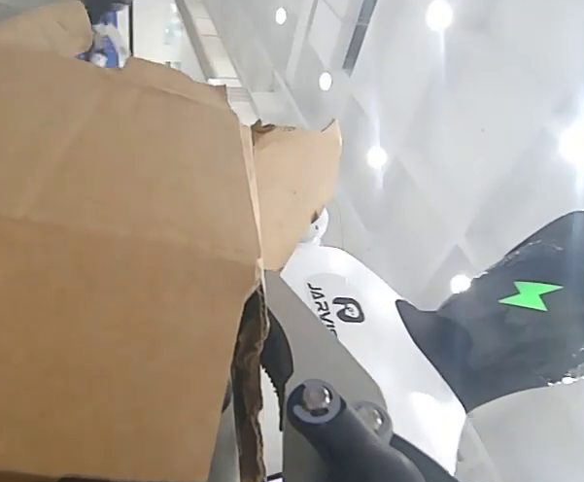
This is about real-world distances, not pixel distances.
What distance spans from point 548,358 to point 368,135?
5536mm

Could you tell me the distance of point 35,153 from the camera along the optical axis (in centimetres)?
7.8

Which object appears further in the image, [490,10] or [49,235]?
[490,10]

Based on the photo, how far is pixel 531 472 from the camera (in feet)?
14.055

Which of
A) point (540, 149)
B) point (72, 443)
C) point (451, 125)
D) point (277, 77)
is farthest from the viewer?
point (277, 77)

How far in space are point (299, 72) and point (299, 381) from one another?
6.870 meters

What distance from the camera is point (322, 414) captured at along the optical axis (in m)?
0.085

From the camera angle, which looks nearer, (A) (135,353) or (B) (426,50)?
(A) (135,353)

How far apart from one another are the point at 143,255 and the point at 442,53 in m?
5.460

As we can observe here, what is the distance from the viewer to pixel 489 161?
4713mm

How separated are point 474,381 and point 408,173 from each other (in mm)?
5053

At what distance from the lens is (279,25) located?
21.889 ft

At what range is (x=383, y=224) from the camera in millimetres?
5742

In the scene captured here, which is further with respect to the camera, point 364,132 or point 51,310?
point 364,132

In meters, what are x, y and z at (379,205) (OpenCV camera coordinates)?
(1.055, -0.423, 5.774)

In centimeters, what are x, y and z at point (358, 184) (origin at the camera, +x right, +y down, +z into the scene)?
(83.0, -71.2, 603.0)

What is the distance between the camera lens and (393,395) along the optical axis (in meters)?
0.433

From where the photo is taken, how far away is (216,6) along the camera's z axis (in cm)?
725.9

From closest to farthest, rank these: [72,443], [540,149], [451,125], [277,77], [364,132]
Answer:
[72,443]
[540,149]
[451,125]
[364,132]
[277,77]

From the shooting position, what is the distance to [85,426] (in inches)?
2.24

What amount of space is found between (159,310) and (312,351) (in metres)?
0.045

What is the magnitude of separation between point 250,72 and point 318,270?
6918 millimetres

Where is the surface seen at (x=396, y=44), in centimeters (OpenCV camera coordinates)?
(115.6, -216.9, 535.8)
